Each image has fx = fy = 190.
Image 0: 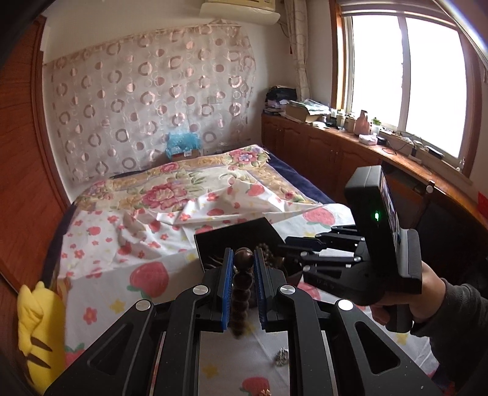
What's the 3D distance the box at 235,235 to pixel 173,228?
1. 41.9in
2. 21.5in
2. 21.5in
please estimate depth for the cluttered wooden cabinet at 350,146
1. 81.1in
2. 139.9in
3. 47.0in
3. 47.0in
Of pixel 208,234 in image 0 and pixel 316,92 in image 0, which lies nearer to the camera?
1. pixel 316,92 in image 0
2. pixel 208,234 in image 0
2. pixel 208,234 in image 0
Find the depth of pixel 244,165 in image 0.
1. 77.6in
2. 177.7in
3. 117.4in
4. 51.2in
4. 51.2in
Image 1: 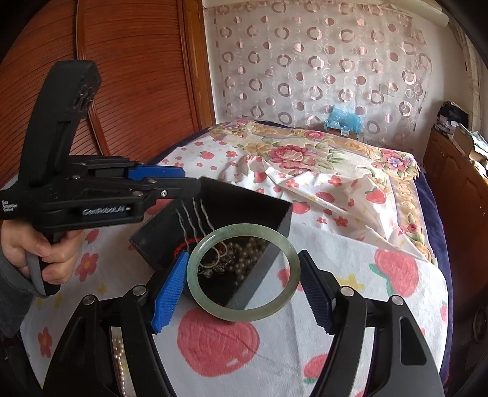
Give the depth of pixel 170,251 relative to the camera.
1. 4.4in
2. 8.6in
2. 8.6in
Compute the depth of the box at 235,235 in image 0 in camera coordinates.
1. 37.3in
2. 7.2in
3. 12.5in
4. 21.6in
3. 12.5in
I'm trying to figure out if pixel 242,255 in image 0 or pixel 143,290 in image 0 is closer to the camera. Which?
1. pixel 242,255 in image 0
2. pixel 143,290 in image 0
1. pixel 242,255 in image 0
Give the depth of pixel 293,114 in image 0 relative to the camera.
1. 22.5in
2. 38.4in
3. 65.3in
3. 65.3in
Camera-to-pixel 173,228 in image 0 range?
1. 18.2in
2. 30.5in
2. 30.5in
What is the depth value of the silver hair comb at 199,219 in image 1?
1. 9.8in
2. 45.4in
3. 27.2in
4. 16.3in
1. 9.8in
